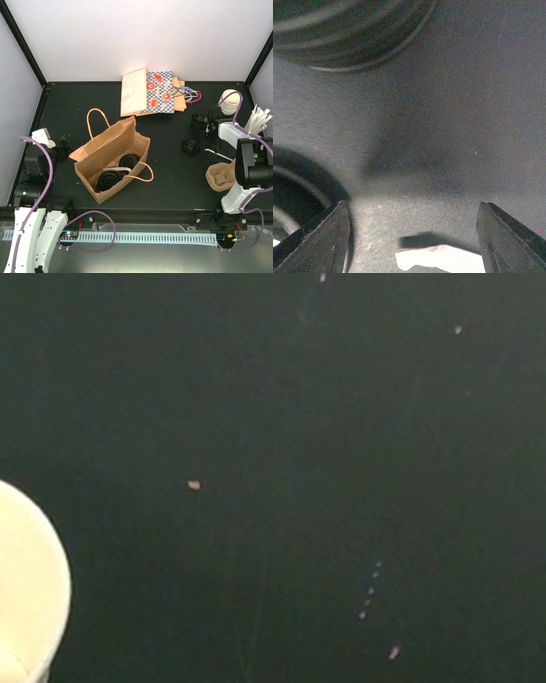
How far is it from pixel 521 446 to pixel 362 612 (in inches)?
5.40

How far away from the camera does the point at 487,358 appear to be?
1.553 ft

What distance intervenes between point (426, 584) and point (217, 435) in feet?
0.399

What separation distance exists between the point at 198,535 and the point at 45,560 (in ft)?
0.439

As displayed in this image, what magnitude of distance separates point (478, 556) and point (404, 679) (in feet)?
0.245

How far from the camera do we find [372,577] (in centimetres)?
38.5

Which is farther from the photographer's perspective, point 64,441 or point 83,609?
point 64,441

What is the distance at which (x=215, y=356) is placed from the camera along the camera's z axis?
44.0 cm

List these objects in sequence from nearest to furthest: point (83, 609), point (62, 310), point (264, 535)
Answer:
point (83, 609)
point (264, 535)
point (62, 310)

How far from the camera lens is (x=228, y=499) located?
1.293ft

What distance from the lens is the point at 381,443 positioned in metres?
0.427

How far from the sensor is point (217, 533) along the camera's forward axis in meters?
0.384

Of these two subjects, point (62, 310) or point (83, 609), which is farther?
point (62, 310)

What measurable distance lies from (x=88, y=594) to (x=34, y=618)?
0.241 feet

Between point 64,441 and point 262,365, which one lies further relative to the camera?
point 262,365

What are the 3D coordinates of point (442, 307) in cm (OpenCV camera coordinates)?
(10.2, -10.2, 49.1)

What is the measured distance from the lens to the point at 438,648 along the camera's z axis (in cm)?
37.3

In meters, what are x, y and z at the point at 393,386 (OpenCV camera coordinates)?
(0.066, -0.050, 0.450)

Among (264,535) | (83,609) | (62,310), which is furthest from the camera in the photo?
(62,310)

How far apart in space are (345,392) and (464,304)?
112 mm

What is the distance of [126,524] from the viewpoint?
37.8 centimetres

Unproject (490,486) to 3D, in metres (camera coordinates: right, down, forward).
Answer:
(0.109, 0.004, 0.424)

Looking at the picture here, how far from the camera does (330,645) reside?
36.4cm
